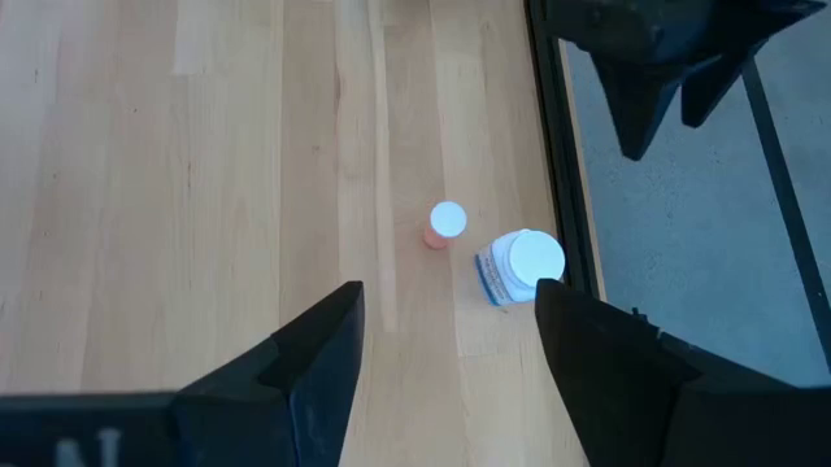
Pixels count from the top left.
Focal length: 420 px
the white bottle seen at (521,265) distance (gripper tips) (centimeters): 18.1
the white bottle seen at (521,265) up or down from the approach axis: down
